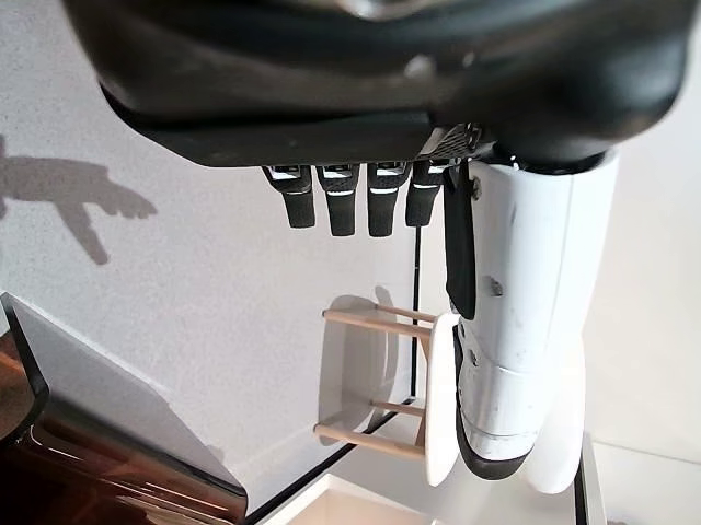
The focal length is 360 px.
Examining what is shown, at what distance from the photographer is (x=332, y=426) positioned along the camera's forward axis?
1118mm

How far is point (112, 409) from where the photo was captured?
1.165 ft

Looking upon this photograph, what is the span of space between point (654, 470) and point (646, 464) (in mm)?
26

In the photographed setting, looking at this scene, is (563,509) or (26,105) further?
(563,509)

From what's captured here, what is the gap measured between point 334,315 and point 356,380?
295mm

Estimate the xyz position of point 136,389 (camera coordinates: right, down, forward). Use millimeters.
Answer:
(-387, 230, 611)

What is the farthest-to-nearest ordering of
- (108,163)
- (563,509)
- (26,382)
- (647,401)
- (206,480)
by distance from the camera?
(647,401)
(563,509)
(108,163)
(206,480)
(26,382)

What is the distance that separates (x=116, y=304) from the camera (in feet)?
1.964

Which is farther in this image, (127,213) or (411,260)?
(411,260)

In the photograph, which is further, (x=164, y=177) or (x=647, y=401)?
(x=647, y=401)

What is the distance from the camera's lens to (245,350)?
0.832 m

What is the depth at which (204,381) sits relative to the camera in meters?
0.742

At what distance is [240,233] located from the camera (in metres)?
0.803

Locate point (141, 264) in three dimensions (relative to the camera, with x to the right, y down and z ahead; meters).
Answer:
(-0.390, 0.012, 0.631)

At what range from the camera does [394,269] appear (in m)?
1.436

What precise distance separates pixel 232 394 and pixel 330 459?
473 millimetres

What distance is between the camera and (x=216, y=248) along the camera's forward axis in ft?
2.479

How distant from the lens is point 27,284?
503mm

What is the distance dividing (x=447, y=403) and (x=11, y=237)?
0.827 m

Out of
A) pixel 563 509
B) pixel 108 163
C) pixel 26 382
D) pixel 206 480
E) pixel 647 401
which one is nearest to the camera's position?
pixel 26 382

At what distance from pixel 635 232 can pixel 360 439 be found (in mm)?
1117

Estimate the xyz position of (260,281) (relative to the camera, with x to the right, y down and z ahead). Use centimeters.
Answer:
(-24.4, 6.0, 86.0)

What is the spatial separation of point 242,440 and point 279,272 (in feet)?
1.324
